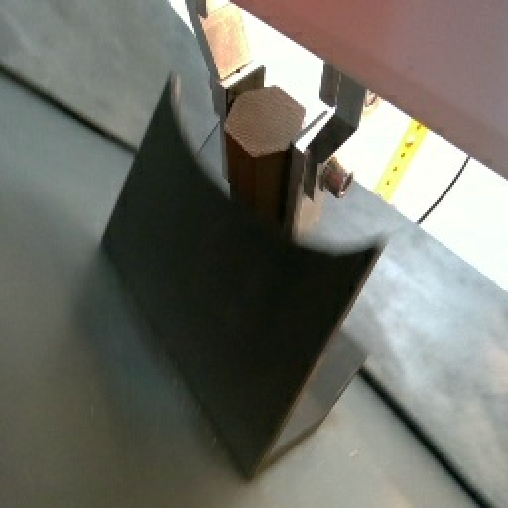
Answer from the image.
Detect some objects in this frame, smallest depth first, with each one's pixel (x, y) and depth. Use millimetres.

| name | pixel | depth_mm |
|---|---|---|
| black metal bracket | [249, 316] | 113 |
| yellow perforated strip | [415, 131] | 484 |

